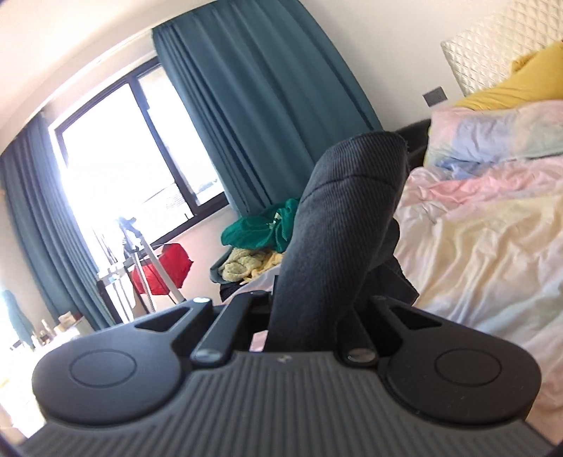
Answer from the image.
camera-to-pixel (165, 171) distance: 1.90 m.
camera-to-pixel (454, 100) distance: 1.16 m.
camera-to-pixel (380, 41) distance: 1.37 m.
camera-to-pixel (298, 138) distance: 1.79 m.
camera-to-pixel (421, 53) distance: 1.15 m.
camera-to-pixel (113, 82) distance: 1.69 m.
